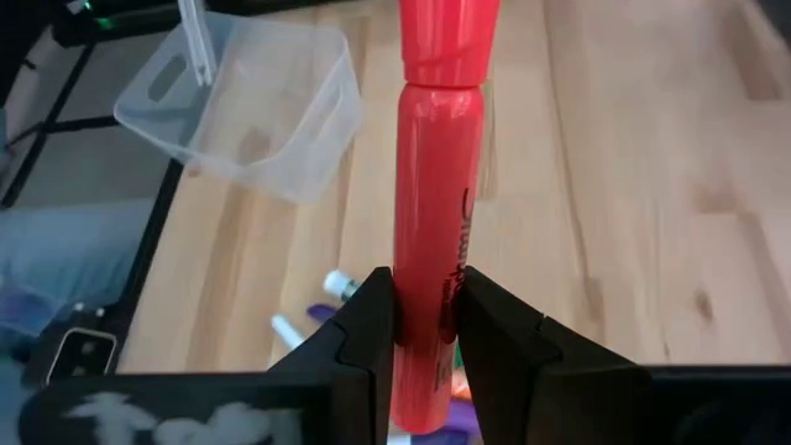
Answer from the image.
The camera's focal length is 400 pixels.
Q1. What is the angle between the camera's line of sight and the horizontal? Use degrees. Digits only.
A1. 62

